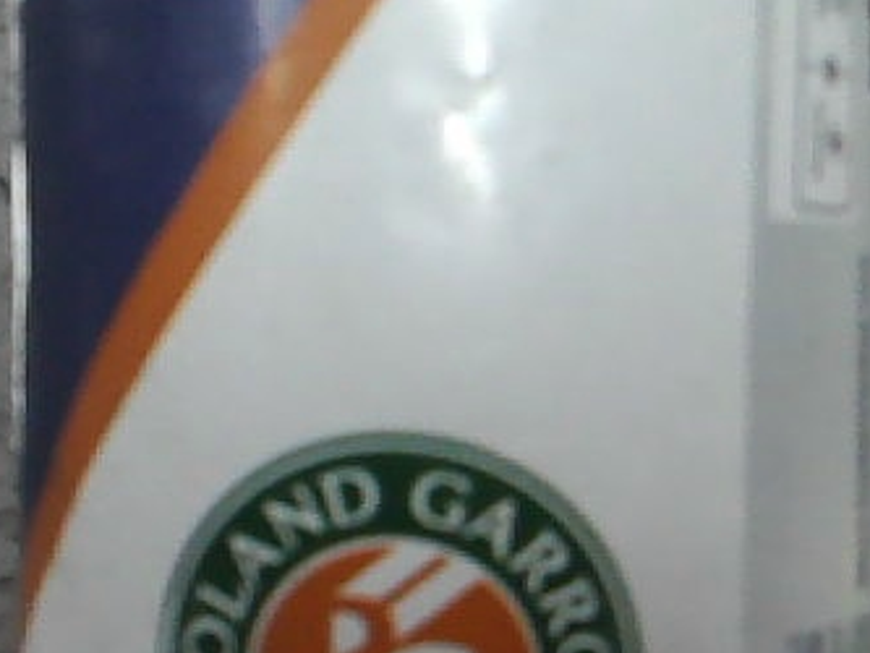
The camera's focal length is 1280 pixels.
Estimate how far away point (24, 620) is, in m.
0.076
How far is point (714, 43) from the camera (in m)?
0.069
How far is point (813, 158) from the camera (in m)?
0.072
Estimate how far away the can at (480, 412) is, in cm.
7.6
